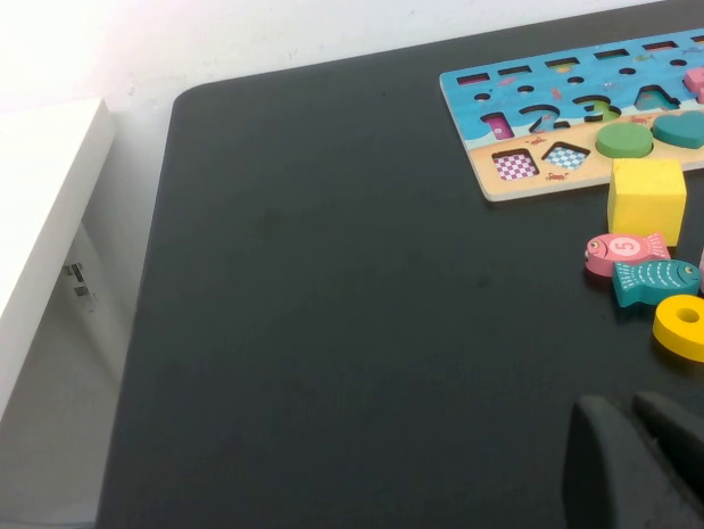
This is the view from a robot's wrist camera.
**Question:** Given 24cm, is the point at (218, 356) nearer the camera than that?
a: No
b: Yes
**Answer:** a: No

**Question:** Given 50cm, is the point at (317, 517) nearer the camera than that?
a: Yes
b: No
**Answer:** a: Yes

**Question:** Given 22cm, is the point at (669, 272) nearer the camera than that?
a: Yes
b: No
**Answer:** b: No

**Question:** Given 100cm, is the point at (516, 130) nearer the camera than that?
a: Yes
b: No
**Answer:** a: Yes

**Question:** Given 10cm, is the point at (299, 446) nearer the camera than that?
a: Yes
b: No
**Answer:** b: No

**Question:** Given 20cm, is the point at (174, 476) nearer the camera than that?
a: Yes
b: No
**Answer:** b: No

